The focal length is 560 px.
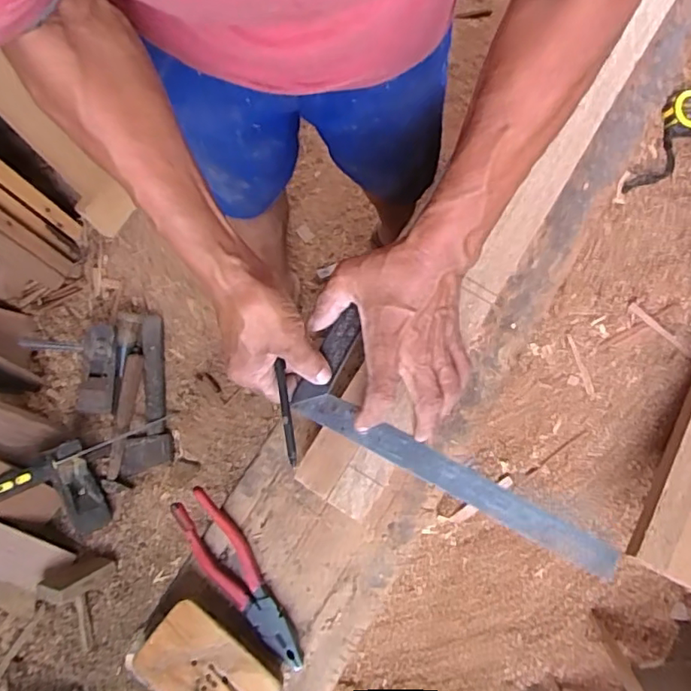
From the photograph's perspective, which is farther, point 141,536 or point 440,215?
point 141,536

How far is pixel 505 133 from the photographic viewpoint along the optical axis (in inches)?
15.14

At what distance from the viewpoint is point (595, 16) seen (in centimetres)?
34.5

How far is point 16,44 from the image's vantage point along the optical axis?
1.130 ft

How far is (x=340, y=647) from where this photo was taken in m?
0.536

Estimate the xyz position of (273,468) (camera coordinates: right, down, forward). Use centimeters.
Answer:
(-7.5, 12.8, 57.8)

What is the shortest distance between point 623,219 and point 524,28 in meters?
0.505

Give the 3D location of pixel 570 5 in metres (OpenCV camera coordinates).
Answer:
(0.139, -0.210, 0.345)

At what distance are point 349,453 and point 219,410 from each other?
0.727 metres

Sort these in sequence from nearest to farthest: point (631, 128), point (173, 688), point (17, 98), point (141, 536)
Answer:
1. point (173, 688)
2. point (631, 128)
3. point (17, 98)
4. point (141, 536)

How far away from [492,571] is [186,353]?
74.7 cm

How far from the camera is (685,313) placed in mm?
770

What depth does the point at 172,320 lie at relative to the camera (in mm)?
1226

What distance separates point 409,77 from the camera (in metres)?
0.616

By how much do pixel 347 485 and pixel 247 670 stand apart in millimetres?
194

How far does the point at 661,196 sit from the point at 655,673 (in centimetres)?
65.5

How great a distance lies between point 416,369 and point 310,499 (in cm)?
20.5

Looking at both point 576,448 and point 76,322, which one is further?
point 76,322

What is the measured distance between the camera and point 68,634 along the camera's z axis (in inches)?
40.37

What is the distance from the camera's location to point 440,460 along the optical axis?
0.477m

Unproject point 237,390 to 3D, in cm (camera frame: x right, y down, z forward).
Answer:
(-22.8, 9.5, 116.9)

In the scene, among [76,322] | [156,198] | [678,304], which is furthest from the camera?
[76,322]

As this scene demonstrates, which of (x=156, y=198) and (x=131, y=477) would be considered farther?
(x=131, y=477)
